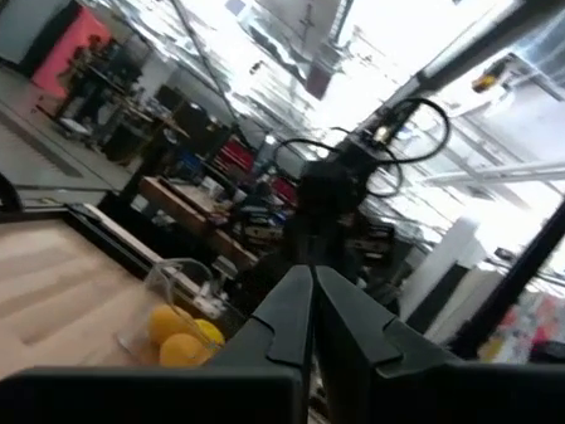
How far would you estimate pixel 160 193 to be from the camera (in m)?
1.75

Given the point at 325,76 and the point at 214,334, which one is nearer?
the point at 214,334

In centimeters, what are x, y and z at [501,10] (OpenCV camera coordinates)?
(95.6, -88.0, 178.3)

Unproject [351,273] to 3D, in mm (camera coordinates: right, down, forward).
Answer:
(80, 72, 475)

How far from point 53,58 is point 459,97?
4988mm

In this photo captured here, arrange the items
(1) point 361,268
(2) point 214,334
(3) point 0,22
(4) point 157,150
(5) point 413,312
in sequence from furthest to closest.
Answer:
(3) point 0,22, (5) point 413,312, (4) point 157,150, (2) point 214,334, (1) point 361,268

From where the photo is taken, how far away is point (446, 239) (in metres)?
4.85

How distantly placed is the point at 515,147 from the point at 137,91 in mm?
4519

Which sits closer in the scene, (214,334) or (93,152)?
(214,334)

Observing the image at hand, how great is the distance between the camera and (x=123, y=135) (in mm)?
5456

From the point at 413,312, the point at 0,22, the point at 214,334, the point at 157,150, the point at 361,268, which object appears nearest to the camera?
the point at 361,268

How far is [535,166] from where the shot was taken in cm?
396.8

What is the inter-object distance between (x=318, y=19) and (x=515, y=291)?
4425 millimetres

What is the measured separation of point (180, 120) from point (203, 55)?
2.897ft

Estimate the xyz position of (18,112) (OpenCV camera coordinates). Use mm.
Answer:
(-3013, -1134, 4586)

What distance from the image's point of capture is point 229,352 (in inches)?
2.44

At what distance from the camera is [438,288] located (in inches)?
170.98

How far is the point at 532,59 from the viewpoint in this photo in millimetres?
2436

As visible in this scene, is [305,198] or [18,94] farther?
[18,94]

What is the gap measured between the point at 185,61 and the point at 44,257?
17.293 ft

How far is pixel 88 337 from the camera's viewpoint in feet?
1.55

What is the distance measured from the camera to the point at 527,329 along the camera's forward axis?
119.16 inches

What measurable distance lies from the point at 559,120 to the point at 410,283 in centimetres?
246.6
